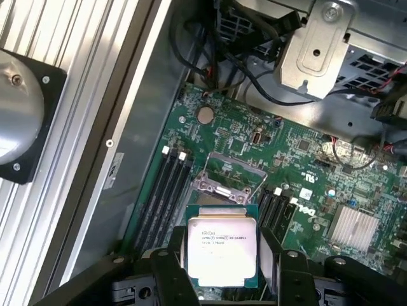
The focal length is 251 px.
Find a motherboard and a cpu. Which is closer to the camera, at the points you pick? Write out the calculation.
Motherboard: pixel (299, 159), depth: about 29.7 cm
Cpu: pixel (222, 245), depth: about 13.7 cm
Depths: 13.7 < 29.7
Answer: cpu
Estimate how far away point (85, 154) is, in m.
0.151
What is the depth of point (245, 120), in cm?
29.9
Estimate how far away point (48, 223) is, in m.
0.334
